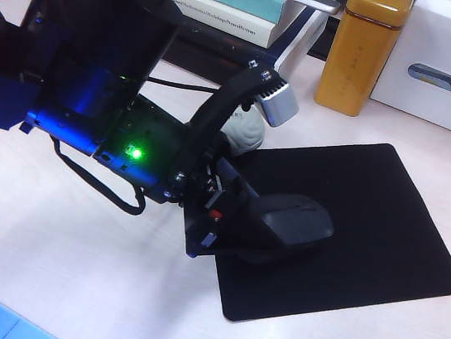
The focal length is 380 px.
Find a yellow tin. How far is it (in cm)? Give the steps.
Location: (360, 50)
Edge pixels: (333, 39), (386, 60)
Apparent span = √((386 - 333)² + (60 - 39)²) = 57 px
Actual span ≈ 6.1 cm
Distance from the camera = focal length × actual span / apparent span = 380 × 6.1 / 57 = 40.7 cm
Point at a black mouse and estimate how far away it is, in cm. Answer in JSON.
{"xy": [294, 222], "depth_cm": 31.1}
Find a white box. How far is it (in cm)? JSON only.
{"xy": [449, 70], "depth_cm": 41.4}
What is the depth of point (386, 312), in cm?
32.1
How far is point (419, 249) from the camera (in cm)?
36.0
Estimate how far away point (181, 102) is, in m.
0.44
